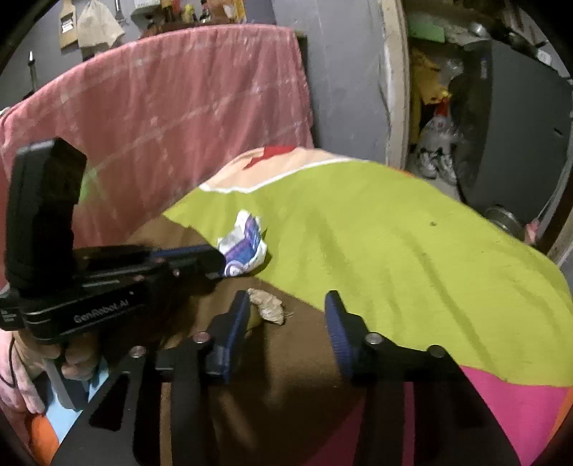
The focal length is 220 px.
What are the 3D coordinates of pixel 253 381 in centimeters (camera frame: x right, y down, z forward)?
(-1.7, 7.9, 10.3)

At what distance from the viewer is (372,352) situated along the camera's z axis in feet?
0.22

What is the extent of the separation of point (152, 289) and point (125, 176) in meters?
0.20

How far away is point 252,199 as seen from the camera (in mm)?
221

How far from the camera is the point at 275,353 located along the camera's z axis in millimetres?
114

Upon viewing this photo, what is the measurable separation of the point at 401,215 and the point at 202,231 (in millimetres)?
180

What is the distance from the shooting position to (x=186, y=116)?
9.88 inches

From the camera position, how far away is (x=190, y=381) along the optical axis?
0.05 meters

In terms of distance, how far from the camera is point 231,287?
15.4cm

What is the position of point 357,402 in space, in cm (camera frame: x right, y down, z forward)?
(3.7, 8.4, 8.6)

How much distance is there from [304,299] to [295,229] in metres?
0.06

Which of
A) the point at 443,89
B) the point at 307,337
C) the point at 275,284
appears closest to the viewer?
the point at 307,337

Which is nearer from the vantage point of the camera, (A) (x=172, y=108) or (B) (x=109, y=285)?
(B) (x=109, y=285)

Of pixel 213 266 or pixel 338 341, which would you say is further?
pixel 213 266

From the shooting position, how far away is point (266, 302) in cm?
13.2

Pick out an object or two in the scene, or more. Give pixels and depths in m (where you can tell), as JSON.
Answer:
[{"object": "metal pot", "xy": [501, 219]}, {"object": "brown scrap", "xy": [269, 305], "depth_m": 0.130}, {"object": "pink cloth", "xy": [172, 118], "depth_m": 0.237}]

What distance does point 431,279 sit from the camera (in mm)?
122

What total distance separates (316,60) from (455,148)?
1.08 m
